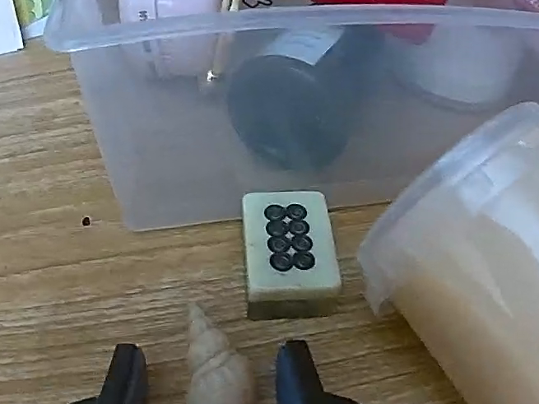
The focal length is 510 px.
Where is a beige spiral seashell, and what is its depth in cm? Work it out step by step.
Location: (220, 398)
Opposite edges: (190, 382), (253, 380)
Span in pixels = sqrt((253 - 190)^2 + (382 - 380)^2) = 63 px
Actual span: about 1.6 cm
Depth = focal length * actual span / span in pixels = 510 * 1.6 / 63 = 13.0 cm
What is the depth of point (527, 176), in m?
0.085
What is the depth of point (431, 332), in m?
0.101
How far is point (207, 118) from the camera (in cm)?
12.5
